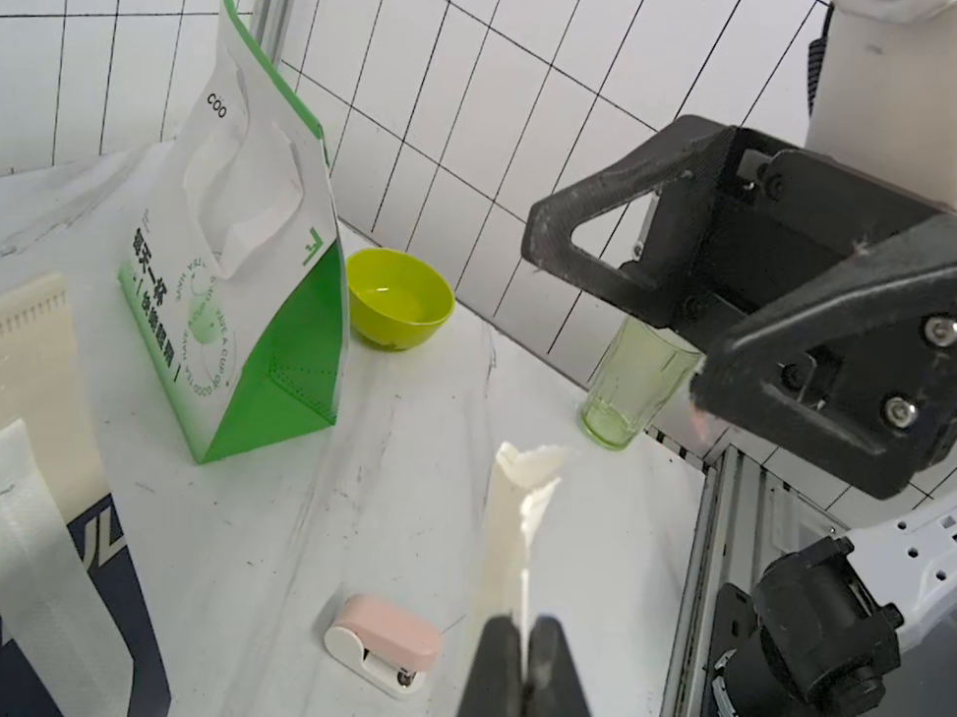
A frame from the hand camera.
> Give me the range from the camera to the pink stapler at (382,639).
~39.9 cm.
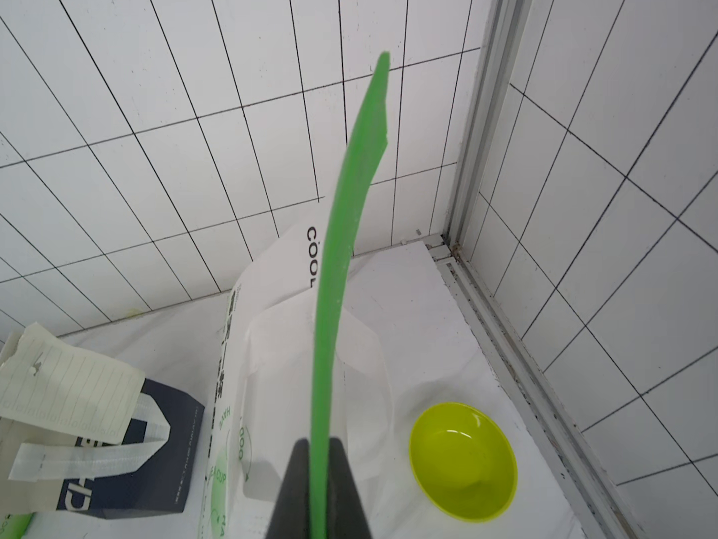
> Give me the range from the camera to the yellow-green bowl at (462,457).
~41.0 cm.
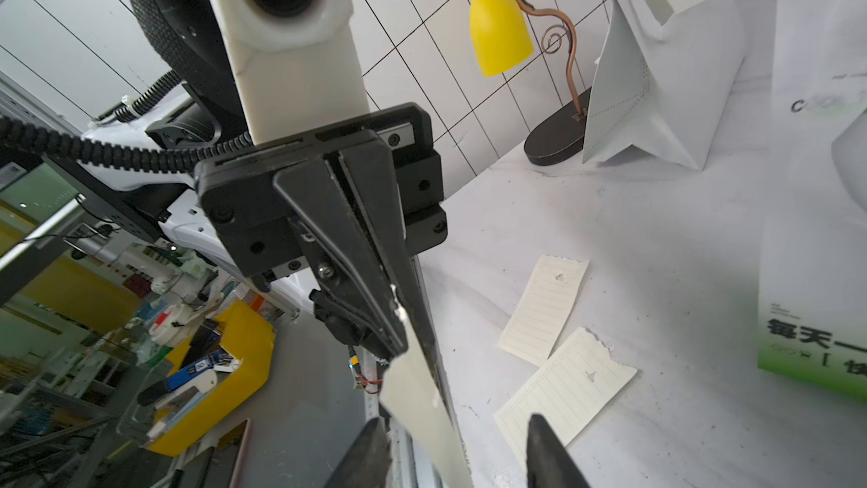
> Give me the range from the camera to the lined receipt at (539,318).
~39.6 cm.
